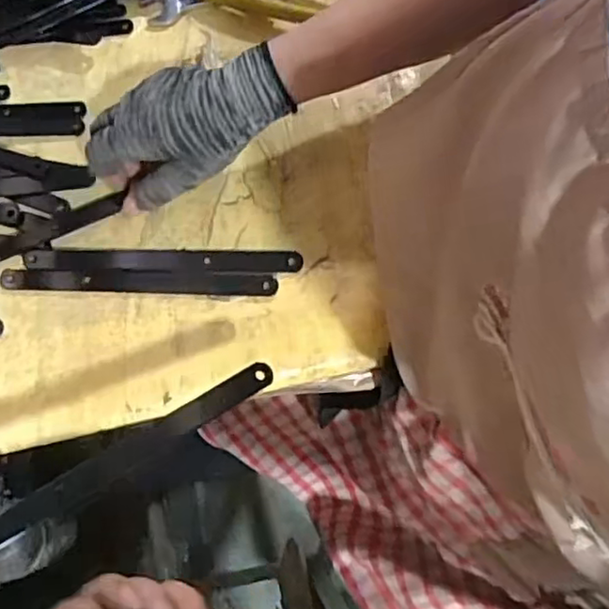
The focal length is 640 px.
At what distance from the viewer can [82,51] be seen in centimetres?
50.5

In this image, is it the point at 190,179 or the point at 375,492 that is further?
the point at 375,492

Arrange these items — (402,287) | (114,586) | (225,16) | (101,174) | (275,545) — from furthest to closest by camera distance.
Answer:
(275,545) → (225,16) → (101,174) → (402,287) → (114,586)

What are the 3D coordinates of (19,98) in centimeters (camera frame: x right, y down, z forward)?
(-24.2, -17.5, 49.3)

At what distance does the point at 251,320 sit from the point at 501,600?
0.908 ft

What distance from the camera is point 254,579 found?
1.085m

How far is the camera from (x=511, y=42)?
24.1cm

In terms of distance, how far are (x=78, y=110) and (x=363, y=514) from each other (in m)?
0.439

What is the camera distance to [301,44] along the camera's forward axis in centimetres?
40.7

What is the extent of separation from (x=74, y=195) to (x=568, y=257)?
36.2 cm

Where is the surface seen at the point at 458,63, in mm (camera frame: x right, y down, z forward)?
(58, -99, 271)

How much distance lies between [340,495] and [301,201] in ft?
1.024

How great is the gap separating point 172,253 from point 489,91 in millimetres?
271

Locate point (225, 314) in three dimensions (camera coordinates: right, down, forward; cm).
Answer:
(-6.0, 0.5, 44.9)

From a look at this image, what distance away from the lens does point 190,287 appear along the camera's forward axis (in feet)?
1.486

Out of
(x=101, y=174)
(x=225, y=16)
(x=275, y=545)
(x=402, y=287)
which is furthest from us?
(x=275, y=545)

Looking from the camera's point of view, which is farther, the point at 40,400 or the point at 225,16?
the point at 225,16

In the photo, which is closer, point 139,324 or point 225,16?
point 139,324

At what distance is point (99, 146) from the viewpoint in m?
0.441

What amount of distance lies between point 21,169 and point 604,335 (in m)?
0.414

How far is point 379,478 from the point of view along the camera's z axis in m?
0.562

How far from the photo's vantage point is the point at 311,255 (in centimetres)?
46.5

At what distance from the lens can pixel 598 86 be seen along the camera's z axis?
203 mm
